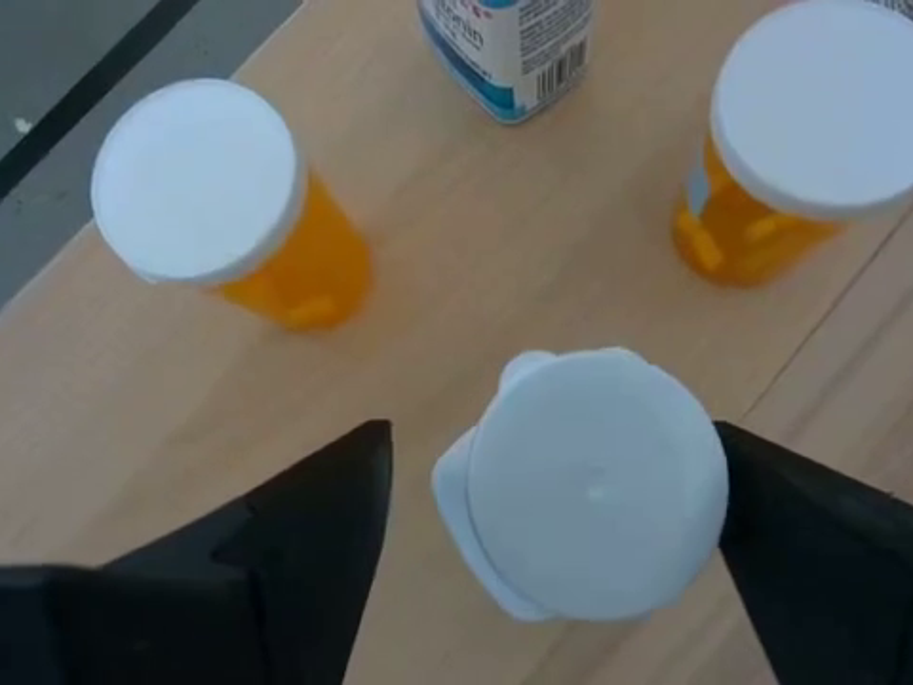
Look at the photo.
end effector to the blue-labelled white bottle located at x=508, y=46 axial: 73 mm
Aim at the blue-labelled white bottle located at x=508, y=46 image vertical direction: Up
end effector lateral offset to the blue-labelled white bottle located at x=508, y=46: Left by 9 mm
